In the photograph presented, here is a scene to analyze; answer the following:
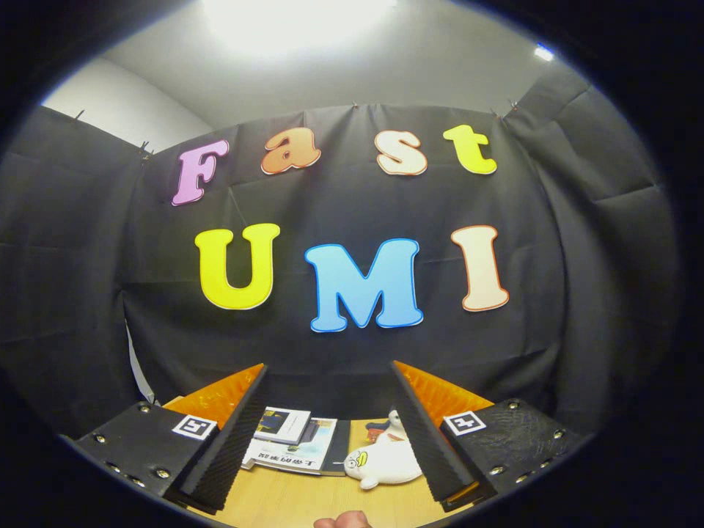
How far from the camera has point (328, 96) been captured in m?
1.549

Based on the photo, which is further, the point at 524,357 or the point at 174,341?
the point at 174,341

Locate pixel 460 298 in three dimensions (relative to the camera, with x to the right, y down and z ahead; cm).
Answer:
(35.5, 12.5, 72.0)

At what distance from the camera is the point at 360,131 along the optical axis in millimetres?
839

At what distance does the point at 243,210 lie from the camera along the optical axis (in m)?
0.814

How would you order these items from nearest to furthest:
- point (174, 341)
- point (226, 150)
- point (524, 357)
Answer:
point (524, 357) < point (174, 341) < point (226, 150)

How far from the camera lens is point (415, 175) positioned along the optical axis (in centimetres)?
79.4

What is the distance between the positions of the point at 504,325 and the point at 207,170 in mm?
1378

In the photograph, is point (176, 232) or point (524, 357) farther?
point (176, 232)

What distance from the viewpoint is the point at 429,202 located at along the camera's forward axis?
0.775m

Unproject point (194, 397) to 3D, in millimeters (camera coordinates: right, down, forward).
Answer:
(-76, 76, 83)

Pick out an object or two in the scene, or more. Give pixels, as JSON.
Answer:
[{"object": "wooden table", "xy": [285, 502]}, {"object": "white soft toy", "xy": [382, 463]}]

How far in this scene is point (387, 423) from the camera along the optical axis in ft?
1.577

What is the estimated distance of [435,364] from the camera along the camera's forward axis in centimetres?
69.4

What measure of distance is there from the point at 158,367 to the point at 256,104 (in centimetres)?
240.7

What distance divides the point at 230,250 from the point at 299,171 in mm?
419

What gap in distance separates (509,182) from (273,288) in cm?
100.2

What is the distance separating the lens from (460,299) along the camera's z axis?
0.720 metres
